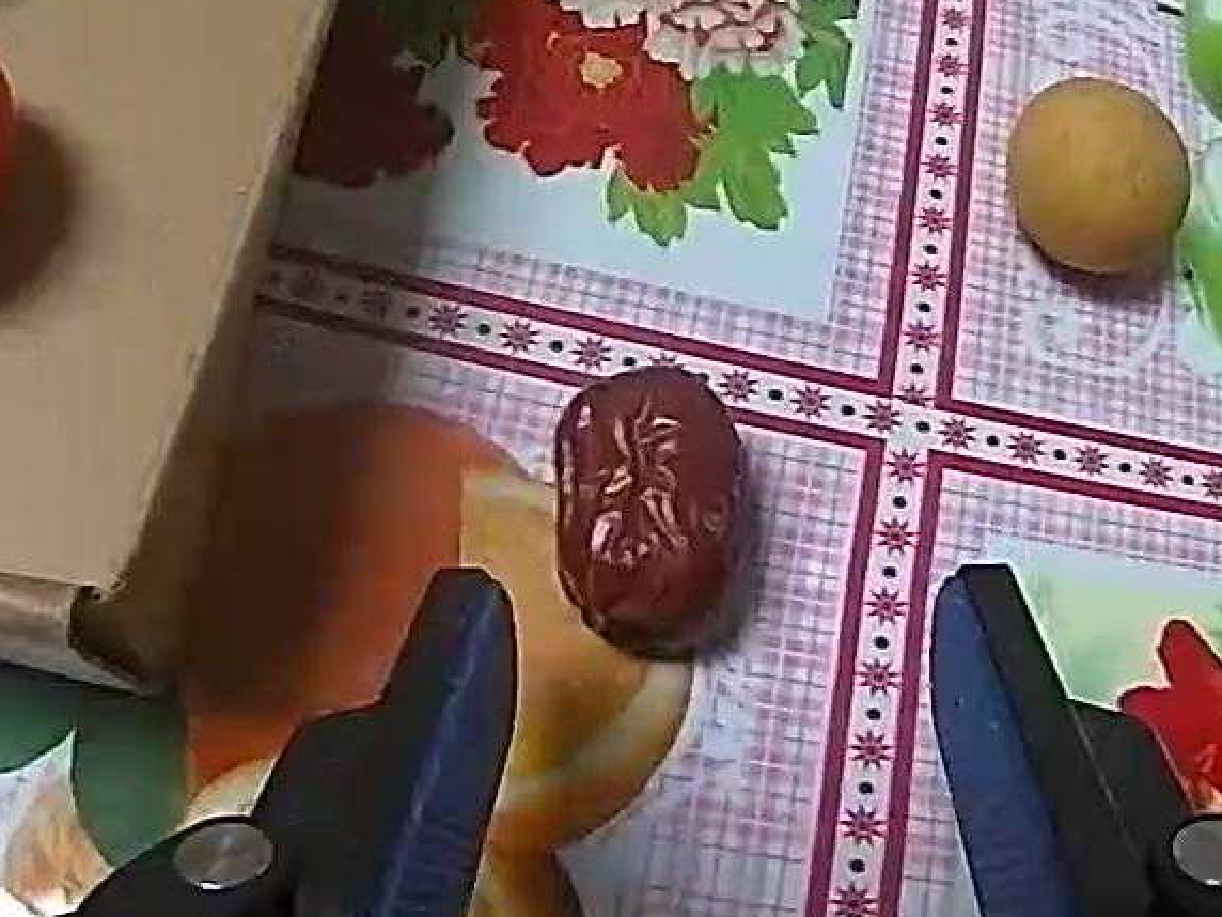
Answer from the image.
depth of the tan round fruit at pixel [1099, 159] (mm) = 169
the wrinkled red date width estimate (mm) = 20
the wrinkled red date major axis length (mm) = 32
the wrinkled red date distance from lens (mm) = 142
